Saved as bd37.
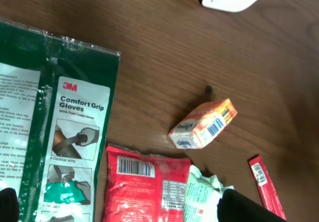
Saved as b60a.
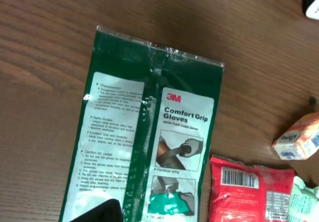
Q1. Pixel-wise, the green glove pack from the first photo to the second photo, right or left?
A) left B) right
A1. B) right

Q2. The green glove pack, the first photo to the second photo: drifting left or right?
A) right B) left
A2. A) right

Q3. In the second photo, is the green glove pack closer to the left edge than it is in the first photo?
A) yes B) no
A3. B) no

